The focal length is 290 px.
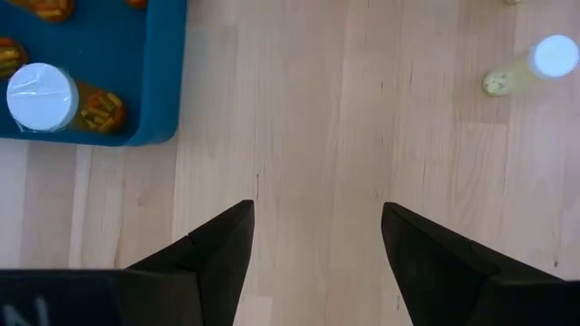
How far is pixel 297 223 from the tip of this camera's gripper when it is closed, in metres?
0.15

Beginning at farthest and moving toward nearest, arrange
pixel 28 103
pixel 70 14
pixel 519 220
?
1. pixel 70 14
2. pixel 519 220
3. pixel 28 103

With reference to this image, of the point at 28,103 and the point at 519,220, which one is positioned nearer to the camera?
the point at 28,103

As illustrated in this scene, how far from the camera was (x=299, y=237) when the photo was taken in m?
0.25

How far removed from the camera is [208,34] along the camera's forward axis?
26.1cm

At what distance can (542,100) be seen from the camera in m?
0.25

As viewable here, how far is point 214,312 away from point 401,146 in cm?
21.9

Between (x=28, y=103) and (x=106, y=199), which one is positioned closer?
(x=28, y=103)

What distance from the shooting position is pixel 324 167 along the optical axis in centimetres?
25.4

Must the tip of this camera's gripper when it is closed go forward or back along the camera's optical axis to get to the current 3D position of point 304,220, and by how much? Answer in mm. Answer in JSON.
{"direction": "forward", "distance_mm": 145}

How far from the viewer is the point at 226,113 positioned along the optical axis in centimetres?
25.9

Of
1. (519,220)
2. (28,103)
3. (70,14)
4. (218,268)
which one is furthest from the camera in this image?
(70,14)

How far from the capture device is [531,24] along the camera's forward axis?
0.811 ft

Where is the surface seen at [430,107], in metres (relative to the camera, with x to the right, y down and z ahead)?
(0.118, -0.051, 0.251)

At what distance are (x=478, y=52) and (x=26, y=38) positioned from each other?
0.41m

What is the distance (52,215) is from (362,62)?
0.31 meters

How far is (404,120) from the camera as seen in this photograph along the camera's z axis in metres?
0.25

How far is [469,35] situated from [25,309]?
0.31 metres

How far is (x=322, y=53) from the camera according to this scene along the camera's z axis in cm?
25.6

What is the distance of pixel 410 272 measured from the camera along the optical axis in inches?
3.27

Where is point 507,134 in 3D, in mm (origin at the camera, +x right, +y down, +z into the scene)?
(182, -27, 247)

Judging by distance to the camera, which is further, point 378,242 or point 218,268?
point 378,242

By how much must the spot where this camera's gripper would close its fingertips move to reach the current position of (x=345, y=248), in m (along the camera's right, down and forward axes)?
(0.036, 0.052, 0.143)

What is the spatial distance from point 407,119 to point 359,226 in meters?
0.10

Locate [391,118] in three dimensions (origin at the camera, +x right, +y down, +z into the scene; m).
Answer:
(0.085, -0.042, 0.252)

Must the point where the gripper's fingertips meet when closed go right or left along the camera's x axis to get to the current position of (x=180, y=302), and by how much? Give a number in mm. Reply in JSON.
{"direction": "left", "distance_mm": 31}

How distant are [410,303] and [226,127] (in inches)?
8.31
